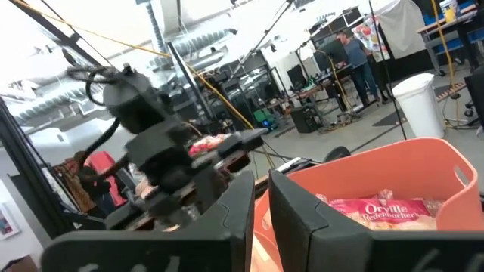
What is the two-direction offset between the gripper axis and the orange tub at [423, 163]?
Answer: right: 25.9 centimeters / down: 10.6 centimeters
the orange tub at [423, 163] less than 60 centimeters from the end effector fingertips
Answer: yep
